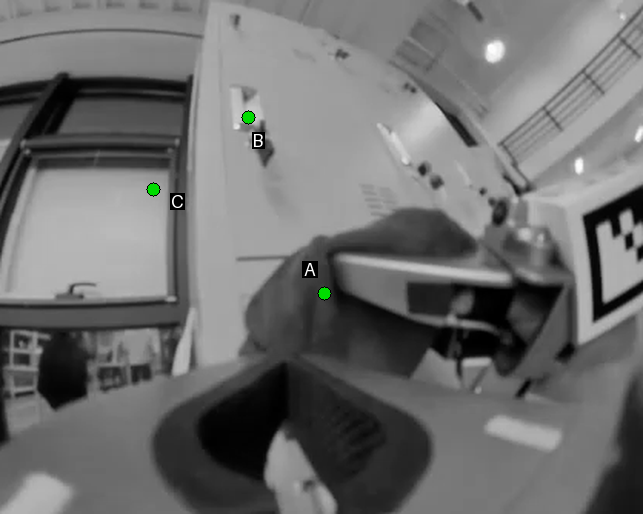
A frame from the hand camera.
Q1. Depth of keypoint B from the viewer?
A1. 25.5 centimetres.

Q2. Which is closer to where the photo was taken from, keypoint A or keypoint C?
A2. Keypoint A.

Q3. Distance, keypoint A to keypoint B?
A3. 24.6 centimetres.

